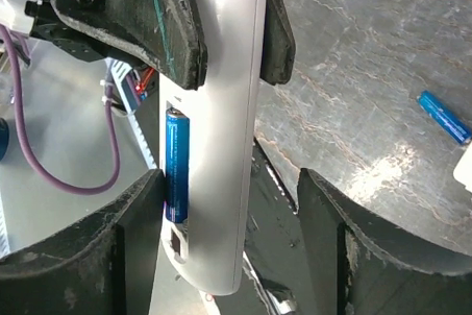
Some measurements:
Are the gripper fingertips closer than 290 mm to the blue battery at pixel column 430, row 104?
Answer: Yes
